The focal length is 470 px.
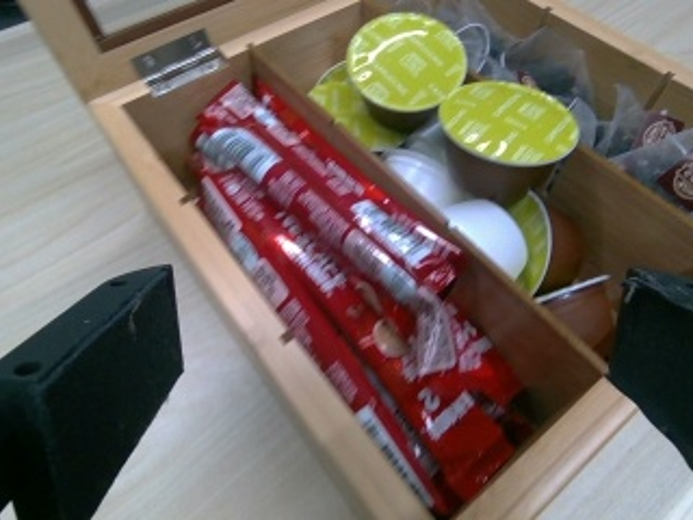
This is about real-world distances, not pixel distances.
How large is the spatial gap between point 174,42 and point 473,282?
0.176 metres

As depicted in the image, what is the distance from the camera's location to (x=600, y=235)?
20.0cm

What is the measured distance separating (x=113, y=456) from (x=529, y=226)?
0.168 metres

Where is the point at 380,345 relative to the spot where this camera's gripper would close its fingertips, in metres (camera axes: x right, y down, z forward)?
(-0.001, 0.021, 0.041)

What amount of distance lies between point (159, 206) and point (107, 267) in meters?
0.096

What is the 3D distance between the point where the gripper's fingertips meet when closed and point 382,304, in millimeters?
41

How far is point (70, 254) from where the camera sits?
0.845ft

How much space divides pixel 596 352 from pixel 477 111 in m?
0.101

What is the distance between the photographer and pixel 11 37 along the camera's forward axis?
374 millimetres

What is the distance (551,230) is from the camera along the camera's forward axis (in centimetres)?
19.2

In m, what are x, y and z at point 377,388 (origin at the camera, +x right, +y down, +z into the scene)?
(0.010, 0.042, 0.152)

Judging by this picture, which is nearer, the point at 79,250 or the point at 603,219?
the point at 603,219

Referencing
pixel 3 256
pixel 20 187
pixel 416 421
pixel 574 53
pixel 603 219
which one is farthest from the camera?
pixel 20 187

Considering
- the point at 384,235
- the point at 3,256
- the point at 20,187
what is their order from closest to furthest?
the point at 384,235
the point at 3,256
the point at 20,187

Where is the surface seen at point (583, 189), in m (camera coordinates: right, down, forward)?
(0.100, -0.030, 0.196)

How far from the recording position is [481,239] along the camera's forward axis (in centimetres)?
17.5

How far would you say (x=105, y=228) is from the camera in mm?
267

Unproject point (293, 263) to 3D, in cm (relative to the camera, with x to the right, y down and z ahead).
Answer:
(-1.9, 0.1, 16.7)

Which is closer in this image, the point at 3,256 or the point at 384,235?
the point at 384,235

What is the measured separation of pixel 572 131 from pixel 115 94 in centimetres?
19.6

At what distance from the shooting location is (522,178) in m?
0.174

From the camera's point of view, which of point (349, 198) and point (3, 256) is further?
point (3, 256)

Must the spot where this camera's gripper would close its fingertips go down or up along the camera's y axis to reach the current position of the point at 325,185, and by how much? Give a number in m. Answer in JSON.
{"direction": "up", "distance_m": 0.036}

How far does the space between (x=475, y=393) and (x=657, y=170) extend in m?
0.130

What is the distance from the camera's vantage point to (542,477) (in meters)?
0.121

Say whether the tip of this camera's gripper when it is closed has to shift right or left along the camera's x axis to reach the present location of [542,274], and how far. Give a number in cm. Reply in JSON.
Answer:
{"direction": "right", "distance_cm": 6.6}

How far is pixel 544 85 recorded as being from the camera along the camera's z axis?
237 millimetres
